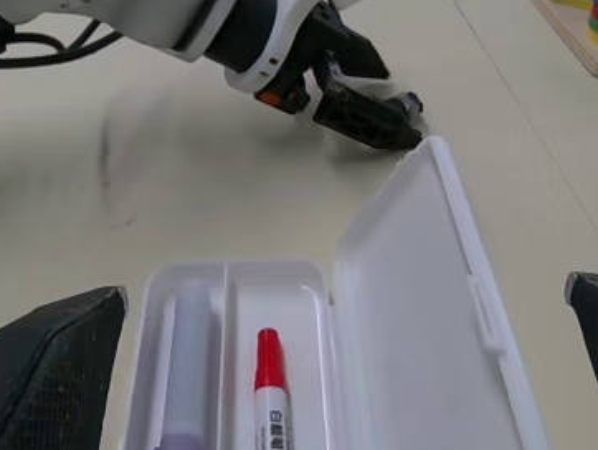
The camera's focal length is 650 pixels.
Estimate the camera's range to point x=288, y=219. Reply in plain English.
36.5cm.
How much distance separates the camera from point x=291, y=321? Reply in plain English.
The depth is 31.3cm.
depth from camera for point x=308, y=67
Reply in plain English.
38.3cm from the camera.
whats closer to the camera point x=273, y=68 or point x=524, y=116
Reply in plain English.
It's point x=273, y=68.
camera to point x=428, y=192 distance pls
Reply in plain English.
Maybe 25.9cm.
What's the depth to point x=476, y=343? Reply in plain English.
It's 20.2cm away.
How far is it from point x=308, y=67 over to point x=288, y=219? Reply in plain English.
Looks like 9.2cm.
